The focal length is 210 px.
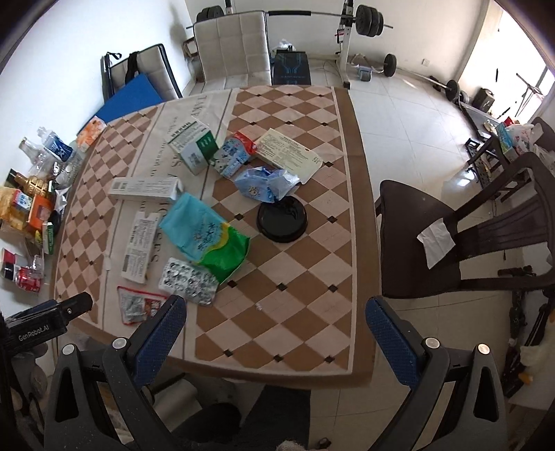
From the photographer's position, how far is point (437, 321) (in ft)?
3.034

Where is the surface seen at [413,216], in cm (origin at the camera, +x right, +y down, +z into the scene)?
(56.2, -8.4, 74.0)

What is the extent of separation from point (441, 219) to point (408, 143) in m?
1.010

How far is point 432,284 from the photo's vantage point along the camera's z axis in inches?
25.74

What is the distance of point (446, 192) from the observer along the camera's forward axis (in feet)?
3.994

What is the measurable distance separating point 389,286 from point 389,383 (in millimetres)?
706

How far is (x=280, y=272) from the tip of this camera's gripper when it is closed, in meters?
0.235

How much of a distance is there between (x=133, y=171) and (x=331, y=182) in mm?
511

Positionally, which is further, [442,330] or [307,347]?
[442,330]

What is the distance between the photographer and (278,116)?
48.0 centimetres

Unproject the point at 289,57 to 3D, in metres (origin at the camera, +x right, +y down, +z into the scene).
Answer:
(0.130, -1.752, 1.540)

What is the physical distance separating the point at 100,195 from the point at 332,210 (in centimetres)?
62.9

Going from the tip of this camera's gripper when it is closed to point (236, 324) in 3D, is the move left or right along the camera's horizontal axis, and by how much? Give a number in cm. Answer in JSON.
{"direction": "left", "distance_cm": 6.9}

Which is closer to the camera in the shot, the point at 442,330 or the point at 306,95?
the point at 306,95

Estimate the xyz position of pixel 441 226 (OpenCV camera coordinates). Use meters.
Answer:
(0.708, -0.047, 0.711)

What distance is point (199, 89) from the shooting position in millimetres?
1555

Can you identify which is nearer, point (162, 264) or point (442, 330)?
point (162, 264)

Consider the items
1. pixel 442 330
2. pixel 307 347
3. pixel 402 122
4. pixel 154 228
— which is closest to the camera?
pixel 307 347

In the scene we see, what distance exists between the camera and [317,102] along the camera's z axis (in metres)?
0.491

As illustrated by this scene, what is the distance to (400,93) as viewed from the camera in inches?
62.20

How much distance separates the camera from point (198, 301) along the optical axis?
0.356 m

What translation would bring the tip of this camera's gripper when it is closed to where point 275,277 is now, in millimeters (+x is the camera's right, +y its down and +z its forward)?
(-2, 33, 231)

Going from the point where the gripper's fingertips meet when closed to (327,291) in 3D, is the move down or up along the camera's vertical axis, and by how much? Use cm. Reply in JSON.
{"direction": "down", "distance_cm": 5.5}

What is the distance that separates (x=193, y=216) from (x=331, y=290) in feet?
0.943

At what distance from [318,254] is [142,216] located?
15.52 inches

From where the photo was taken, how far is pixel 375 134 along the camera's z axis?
4.630 ft

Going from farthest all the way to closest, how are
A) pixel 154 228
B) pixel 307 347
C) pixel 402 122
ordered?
pixel 402 122 → pixel 154 228 → pixel 307 347
